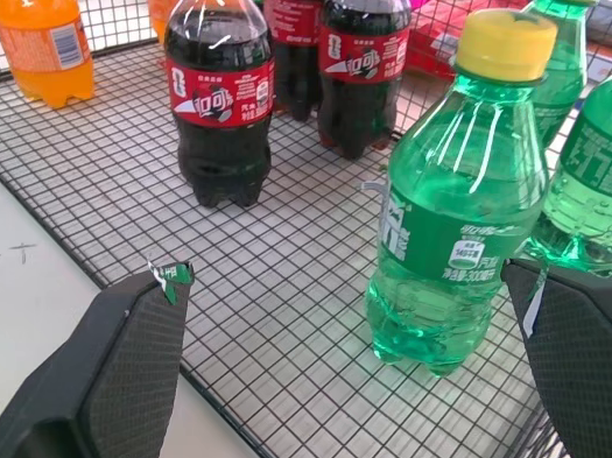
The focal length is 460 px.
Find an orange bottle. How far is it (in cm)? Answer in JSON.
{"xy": [32, 7], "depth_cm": 32.8}
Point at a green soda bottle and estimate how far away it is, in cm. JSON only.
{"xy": [468, 168], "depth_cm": 15.9}
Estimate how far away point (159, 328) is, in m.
0.08
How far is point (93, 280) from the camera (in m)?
0.26
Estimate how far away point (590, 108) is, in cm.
23.3
